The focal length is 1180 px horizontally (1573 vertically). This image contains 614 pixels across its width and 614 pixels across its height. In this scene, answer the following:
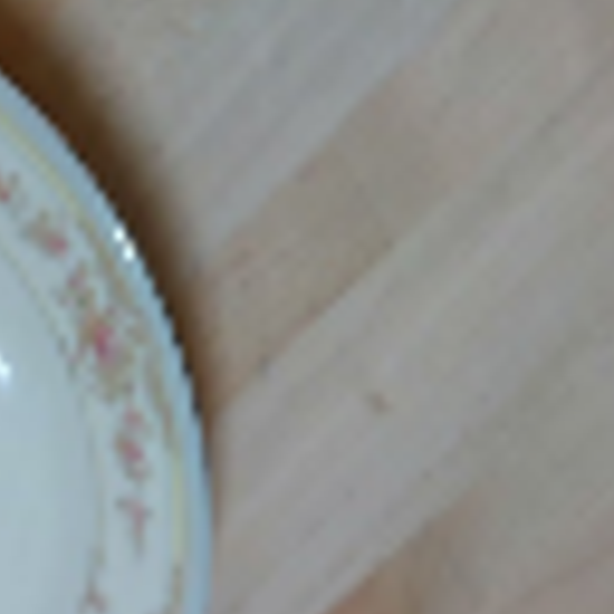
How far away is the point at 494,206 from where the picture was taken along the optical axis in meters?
0.359

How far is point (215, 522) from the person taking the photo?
39.8cm

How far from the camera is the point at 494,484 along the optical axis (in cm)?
39.0

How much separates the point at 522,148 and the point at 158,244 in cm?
11.4

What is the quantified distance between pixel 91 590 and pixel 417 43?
0.562 ft

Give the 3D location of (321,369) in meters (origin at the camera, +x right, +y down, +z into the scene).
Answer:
(0.005, 0.015, 0.380)

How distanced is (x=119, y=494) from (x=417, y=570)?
102 millimetres

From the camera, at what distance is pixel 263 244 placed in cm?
36.6

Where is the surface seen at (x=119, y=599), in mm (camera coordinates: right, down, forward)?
(-61, 72, 394)

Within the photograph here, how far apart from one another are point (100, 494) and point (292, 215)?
0.299 ft

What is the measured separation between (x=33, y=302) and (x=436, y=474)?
5.33 inches

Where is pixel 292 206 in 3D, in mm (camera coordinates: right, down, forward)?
(-4, -23, 361)

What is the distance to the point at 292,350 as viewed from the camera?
37.8 cm

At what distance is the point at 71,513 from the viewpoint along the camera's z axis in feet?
1.264

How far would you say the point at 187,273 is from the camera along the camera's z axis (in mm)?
371

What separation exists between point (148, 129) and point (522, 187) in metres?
0.113

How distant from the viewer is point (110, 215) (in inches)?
13.77

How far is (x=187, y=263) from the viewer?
0.370 meters
